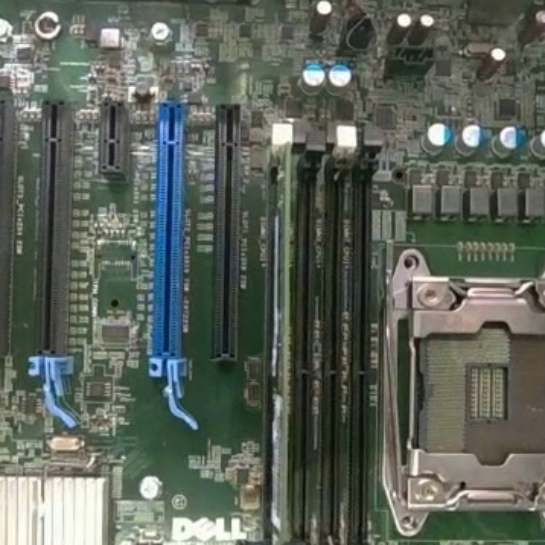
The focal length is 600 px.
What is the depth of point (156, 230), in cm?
21.0
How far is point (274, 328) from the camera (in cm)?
21.5
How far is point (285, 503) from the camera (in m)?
0.202
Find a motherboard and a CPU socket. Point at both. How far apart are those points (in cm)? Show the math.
Motherboard: at (338, 267), depth ≈ 21.6 cm
CPU socket: at (494, 427), depth ≈ 21.5 cm
Difference in the image plane ≈ 8.0 cm
Depth difference = 21.6 − 21.5 = 0.1 cm
Total distance = √(difference in the image plane² + depth difference²) = √(8.0² + 0.1²) = 8.0 cm
